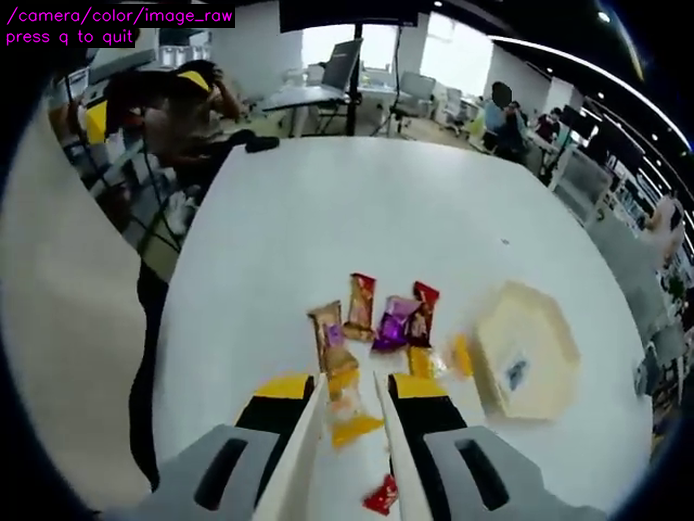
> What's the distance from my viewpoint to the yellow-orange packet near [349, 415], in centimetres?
about 18 cm
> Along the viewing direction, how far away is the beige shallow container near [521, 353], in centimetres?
about 24 cm
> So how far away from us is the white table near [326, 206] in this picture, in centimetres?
about 39 cm
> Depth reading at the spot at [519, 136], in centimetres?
about 147 cm
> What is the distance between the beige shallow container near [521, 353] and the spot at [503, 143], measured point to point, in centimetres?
about 226 cm
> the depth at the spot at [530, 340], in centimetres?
about 25 cm
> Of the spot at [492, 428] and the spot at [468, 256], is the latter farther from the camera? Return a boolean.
true
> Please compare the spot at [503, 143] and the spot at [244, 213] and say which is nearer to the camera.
the spot at [244, 213]
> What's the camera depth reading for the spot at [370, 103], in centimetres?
about 204 cm
